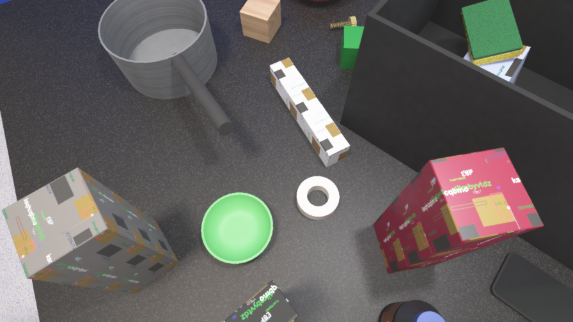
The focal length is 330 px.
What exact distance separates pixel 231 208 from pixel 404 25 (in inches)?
14.60

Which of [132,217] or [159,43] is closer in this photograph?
[132,217]

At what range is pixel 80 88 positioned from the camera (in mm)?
590

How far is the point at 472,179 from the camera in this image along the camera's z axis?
274mm

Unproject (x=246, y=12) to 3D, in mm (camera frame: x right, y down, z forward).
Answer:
(-70, -262, 587)

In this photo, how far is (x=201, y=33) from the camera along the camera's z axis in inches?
20.21

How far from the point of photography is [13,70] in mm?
610

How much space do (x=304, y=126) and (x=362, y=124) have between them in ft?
0.294

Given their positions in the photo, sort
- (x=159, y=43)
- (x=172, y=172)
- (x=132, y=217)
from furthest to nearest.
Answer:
(x=159, y=43), (x=172, y=172), (x=132, y=217)

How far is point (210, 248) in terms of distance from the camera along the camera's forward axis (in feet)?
1.461

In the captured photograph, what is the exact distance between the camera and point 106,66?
610mm

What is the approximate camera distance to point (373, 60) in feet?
1.297

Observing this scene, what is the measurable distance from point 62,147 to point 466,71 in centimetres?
58.4

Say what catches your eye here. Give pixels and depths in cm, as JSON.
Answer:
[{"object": "box", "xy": [455, 211], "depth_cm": 26.3}, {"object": "block", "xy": [261, 19], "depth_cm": 58.2}]

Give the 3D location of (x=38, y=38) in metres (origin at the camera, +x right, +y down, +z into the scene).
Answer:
(-0.479, -0.237, 0.643)

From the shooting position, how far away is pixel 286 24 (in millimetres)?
648

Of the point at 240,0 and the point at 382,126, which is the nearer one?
the point at 382,126

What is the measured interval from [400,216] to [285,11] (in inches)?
18.91
